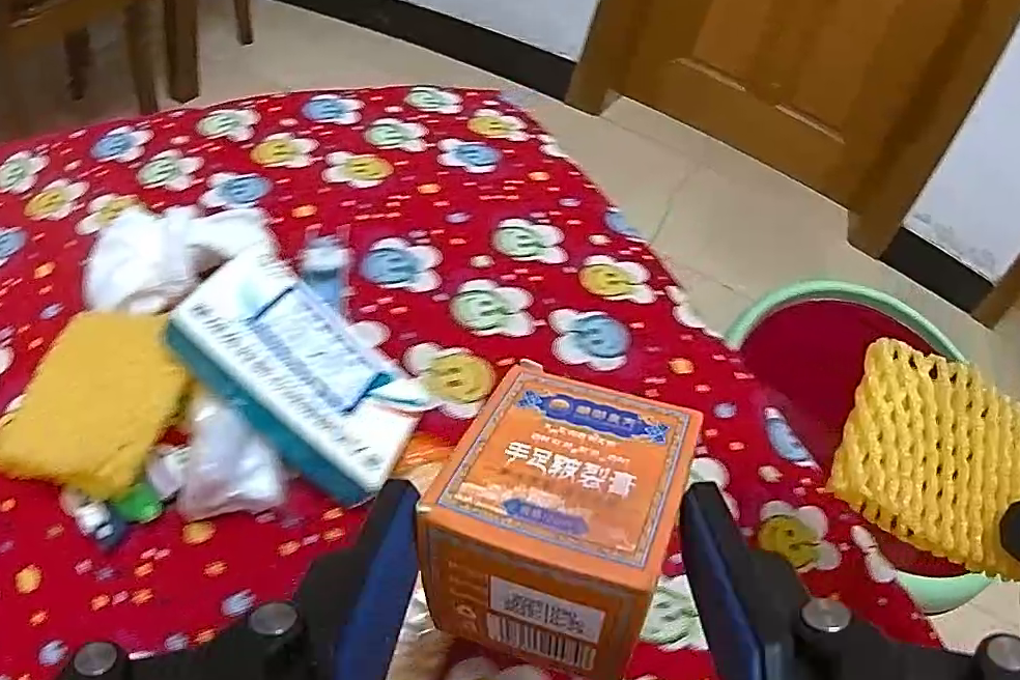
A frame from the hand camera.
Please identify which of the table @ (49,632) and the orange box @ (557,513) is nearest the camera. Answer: the orange box
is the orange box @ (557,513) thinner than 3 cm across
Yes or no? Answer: no
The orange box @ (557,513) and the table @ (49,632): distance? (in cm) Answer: ~18.4 cm
